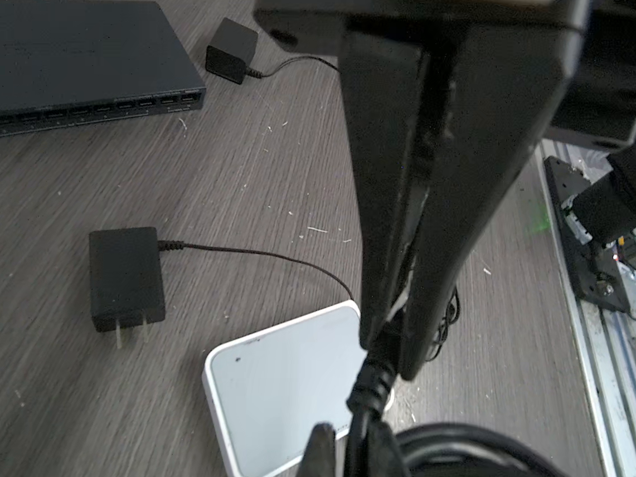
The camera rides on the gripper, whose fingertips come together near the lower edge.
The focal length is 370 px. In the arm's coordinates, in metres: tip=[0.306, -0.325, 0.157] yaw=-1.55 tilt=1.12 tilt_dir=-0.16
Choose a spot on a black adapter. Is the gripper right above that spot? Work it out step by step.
Black adapter: pixel (125, 252)
Where the gripper would land: (345, 449)
Gap right in the image ≈ -0.092 m
Gap up in the image ≈ 0.104 m
Image right, in the arm's axes = (cos(yaw), sin(yaw)) = (cos(-1.55), sin(-1.55)) = (0.021, -1.000)
Image up, in the arm's axes = (-sin(yaw), cos(yaw)) = (1.000, 0.021)
Move = gap right · image right + gap up · image up = -0.092 · (0.021, -1.000) + 0.104 · (1.000, 0.021) = (0.102, 0.094) m
Goal = tip + move = (0.306, -0.325) + (0.102, 0.094) = (0.408, -0.231) m
Length of the move = √(0.102² + 0.094²) = 0.139 m
Lined up (within 0.02 m)? 0.139 ≥ 0.02, so no
